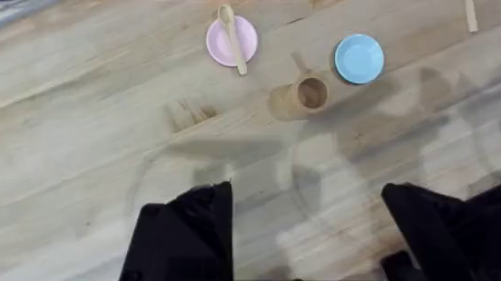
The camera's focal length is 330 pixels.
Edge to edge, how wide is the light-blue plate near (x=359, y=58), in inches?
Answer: approximately 3.2 inches
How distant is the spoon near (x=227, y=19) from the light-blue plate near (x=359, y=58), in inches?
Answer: approximately 8.6 inches
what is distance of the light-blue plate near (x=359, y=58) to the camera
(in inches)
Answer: approximately 20.8 inches
